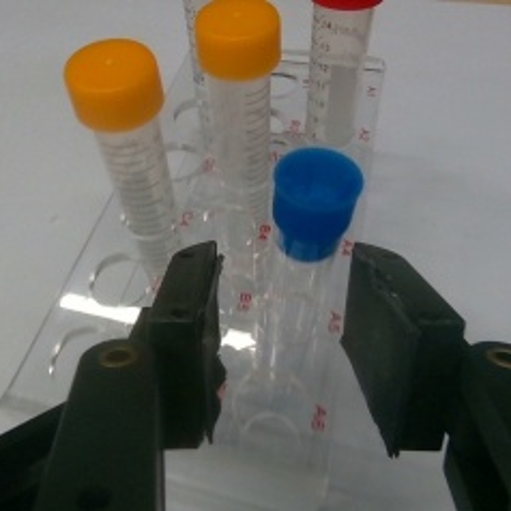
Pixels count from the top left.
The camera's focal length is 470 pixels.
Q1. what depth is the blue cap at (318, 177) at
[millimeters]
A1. Roughly 85mm from the viewpoint.

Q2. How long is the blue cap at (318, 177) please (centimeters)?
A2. It's 2.2cm long.

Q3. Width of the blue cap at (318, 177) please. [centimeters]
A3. It's about 1.5cm across.

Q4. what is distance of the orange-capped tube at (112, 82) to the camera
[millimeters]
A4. 98mm or so.

